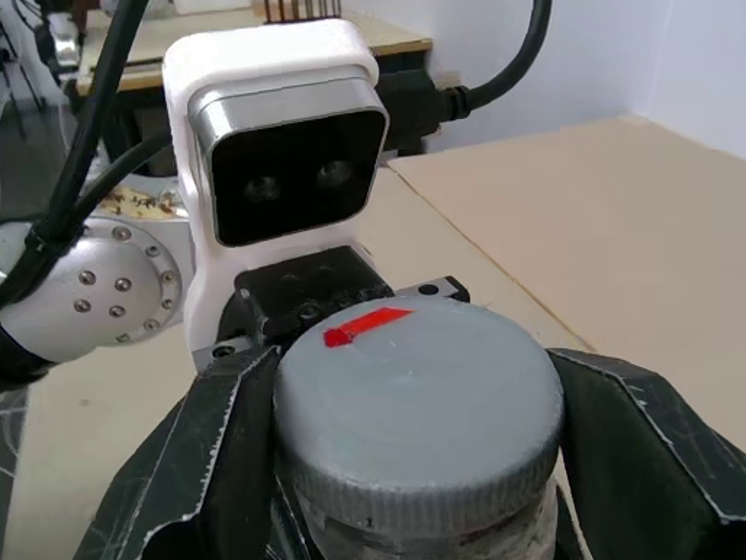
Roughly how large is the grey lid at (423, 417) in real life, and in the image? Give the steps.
Real size ≈ 4.3 cm
Edges: (276, 417), (562, 417)
Size in the image = 562 − 276 = 286 px
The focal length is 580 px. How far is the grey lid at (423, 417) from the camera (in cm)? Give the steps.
Distance = focal length × real size / size in the image = 580 × 4.3 / 286 = 8.7 cm
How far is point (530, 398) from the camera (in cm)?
8.8
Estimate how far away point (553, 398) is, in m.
0.088
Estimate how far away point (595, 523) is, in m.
0.081
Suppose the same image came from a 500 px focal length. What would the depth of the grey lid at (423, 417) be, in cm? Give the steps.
Distance = focal length × real size / size in the image = 500 × 4.3 / 286 = 7.5 cm
